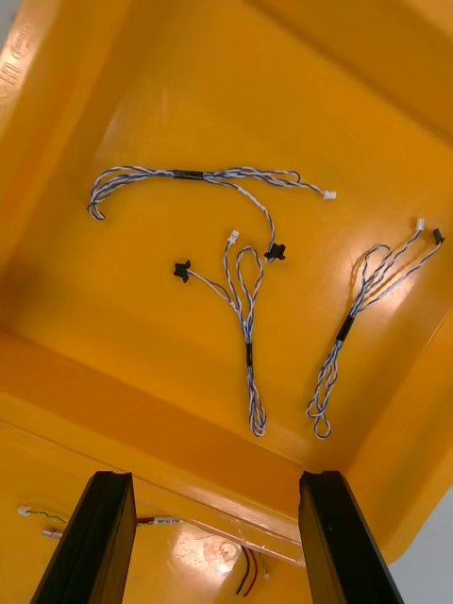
Estimate the camera's range to the point at (70, 155). In inches, please. A rough figure will do.
9 inches.

What's the camera depth reading for the point at (375, 296)? In inches, please. A rough figure will do.
11 inches.

What's the distance between the point at (102, 339) and the point at (70, 155)? In inches, please. A rough figure will do.
5 inches.

How far away does the point at (343, 383) sit from the point where this was shot? In inches, please. A rough figure will do.
11 inches.

How far from the camera would you say the point at (102, 339) is? In inches, please. A rough figure will do.
10 inches.

Camera distance of the point at (437, 112)? In inches, please. A rough figure will do.
10 inches.

From this vantage point, how far off is the point at (325, 288)? In inches, please. A rough figure will do.
11 inches.

Say how far the point at (437, 112) is from the point at (325, 288). In inches, please. A rough figure will do.
5 inches.

